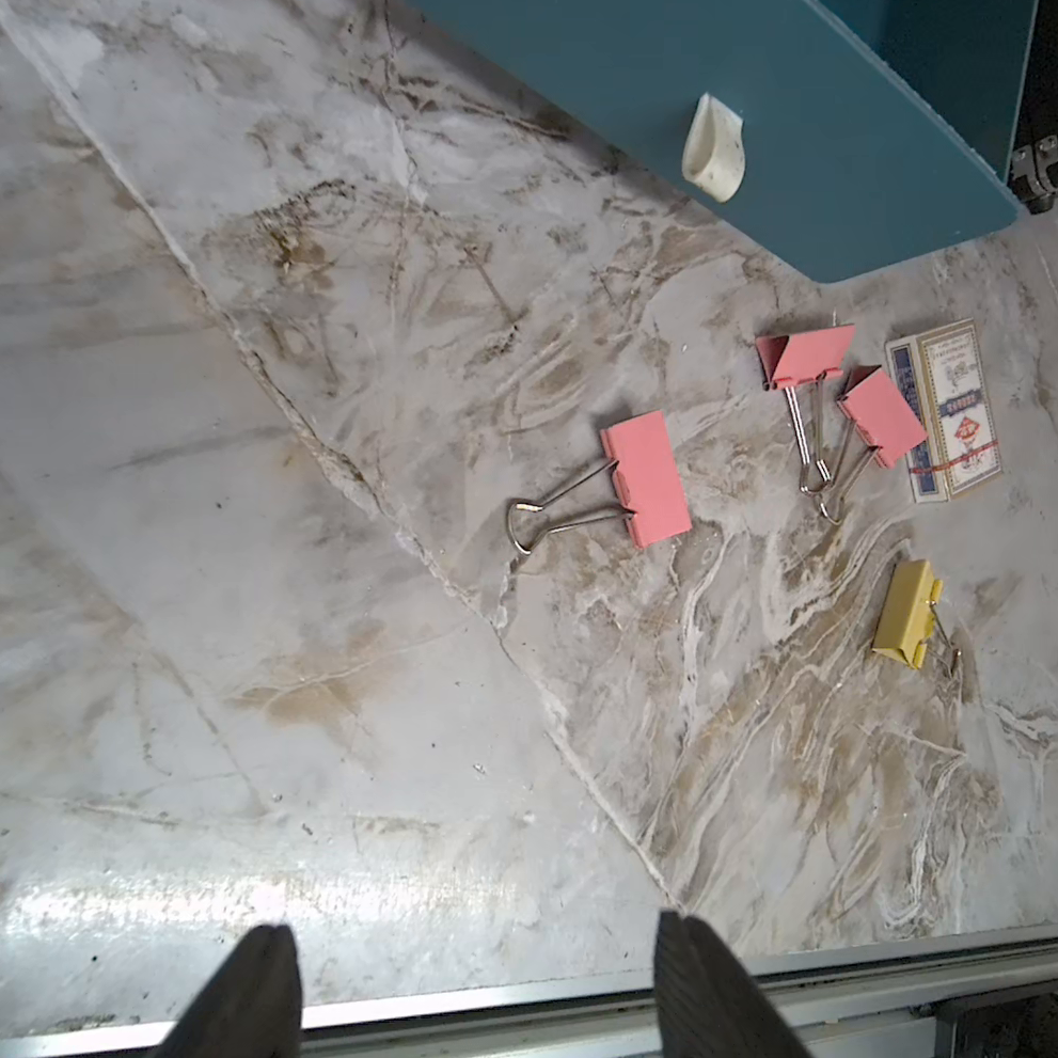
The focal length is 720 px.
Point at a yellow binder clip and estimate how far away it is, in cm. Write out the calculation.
Position in the image: (916, 588)
Endpoints: (896, 657), (927, 561)
Size in the image = √((927 − 896)² + (657 − 561)²) = 101 px
Actual size ≈ 5.2 cm
Distance from the camera = focal length × actual size ÷ size in the image = 720 × 5.2 ÷ 101 = 37.1 cm
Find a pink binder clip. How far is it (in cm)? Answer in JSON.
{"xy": [638, 446], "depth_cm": 30.3}
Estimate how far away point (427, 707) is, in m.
0.272
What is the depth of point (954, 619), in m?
0.431
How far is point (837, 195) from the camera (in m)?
0.224
